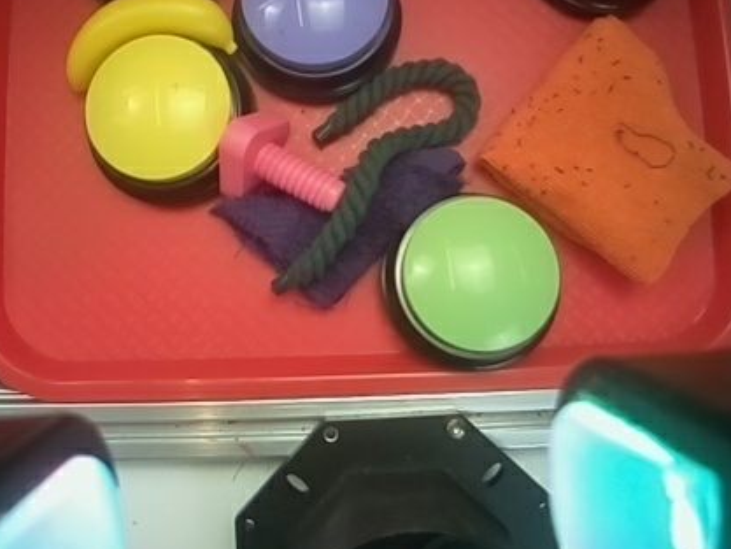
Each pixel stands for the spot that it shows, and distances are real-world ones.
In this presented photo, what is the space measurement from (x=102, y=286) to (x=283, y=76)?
0.15 m

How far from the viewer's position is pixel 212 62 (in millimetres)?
277

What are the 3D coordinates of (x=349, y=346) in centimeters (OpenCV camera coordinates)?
(-0.8, 3.8, 30.5)

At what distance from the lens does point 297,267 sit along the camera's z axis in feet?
0.95

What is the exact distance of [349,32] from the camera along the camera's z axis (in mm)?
278

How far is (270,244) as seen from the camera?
0.29 meters

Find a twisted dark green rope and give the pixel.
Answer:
(381, 167)

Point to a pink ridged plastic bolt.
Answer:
(279,163)

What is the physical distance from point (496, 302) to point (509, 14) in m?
0.16

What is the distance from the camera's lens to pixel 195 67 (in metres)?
0.28

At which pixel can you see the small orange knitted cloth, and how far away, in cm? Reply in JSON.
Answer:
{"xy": [610, 149], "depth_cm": 28.3}

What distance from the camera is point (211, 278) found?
303mm

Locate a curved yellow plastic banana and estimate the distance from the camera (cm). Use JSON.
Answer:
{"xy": [144, 25], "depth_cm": 27.5}

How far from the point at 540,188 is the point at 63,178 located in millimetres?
250

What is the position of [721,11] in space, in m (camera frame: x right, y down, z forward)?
(0.195, -0.142, 0.301)

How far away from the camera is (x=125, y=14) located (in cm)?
27.3

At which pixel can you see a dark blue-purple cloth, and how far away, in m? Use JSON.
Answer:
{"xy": [281, 225], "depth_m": 0.293}

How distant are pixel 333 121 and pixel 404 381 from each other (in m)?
0.14

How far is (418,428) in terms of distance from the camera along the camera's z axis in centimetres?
28.1

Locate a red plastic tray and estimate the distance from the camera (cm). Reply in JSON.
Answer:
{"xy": [20, 292], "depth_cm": 30.0}
